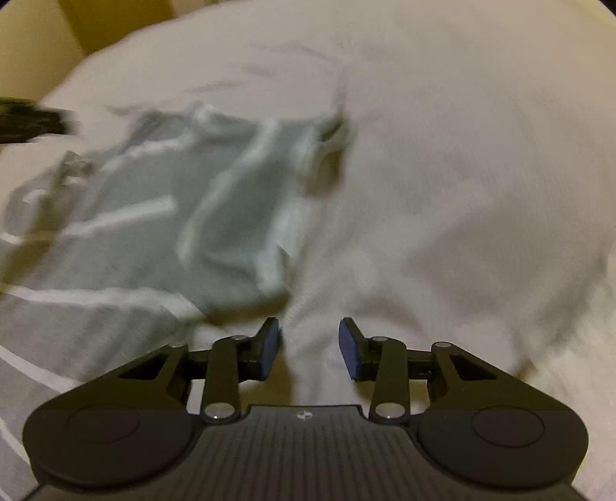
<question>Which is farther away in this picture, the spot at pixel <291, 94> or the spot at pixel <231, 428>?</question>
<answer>the spot at pixel <291, 94></answer>
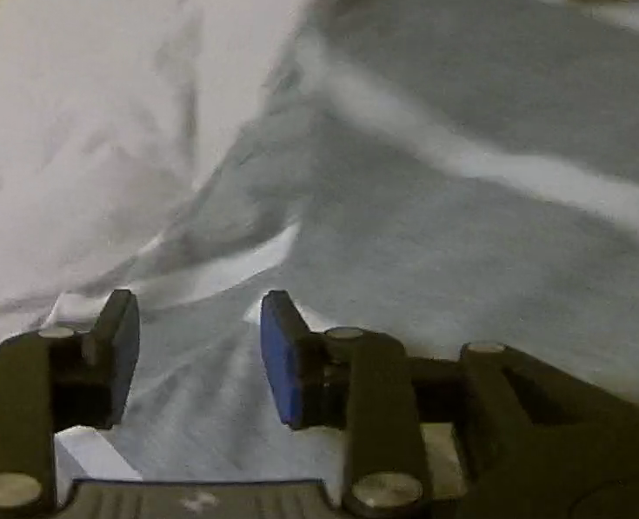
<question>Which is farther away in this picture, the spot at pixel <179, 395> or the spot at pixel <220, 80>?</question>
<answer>the spot at pixel <220, 80></answer>
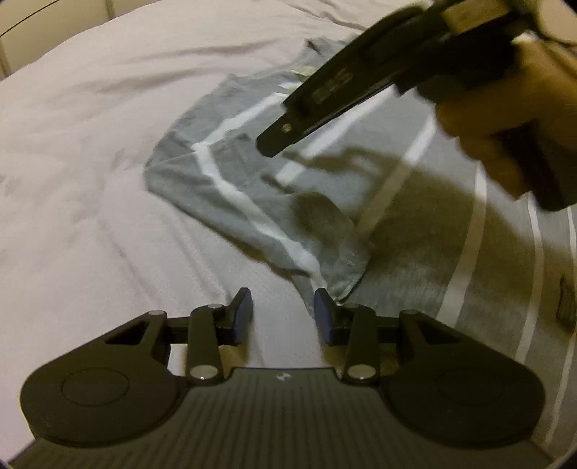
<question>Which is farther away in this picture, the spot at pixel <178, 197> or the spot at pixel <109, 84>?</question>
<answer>the spot at pixel <109, 84></answer>
